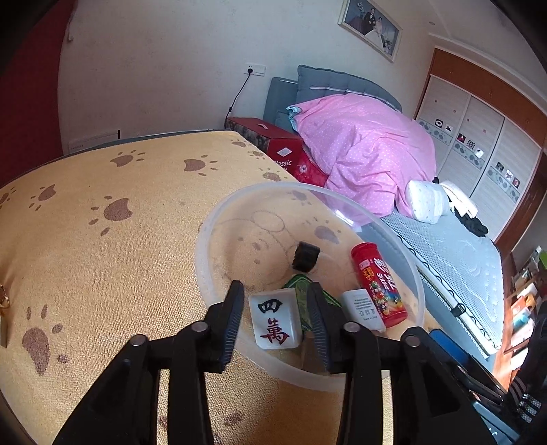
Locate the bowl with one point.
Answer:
[219,219]

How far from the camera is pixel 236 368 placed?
0.401 ft

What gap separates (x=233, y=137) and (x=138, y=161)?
220 millimetres

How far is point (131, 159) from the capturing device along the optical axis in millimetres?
271

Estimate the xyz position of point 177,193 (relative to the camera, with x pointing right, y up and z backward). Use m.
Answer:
(-0.119, 0.048, -0.238)

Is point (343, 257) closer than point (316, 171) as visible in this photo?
Yes

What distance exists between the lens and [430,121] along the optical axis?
2434mm

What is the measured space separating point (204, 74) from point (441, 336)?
1601 millimetres

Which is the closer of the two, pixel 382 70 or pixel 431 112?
pixel 382 70

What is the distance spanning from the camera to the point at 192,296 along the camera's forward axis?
0.154 m

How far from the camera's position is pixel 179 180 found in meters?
0.260

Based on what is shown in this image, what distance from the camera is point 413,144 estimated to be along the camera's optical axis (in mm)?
1112

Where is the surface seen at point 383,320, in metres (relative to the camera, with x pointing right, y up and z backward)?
(0.094, -0.076, -0.153)

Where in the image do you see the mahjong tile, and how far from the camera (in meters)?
(275,318), 0.125 meters

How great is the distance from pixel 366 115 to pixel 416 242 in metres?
0.821

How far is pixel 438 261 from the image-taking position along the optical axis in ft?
2.731

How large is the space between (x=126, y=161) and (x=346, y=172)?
1.011 meters

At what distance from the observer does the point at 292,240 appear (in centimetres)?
22.9

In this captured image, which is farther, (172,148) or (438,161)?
(438,161)
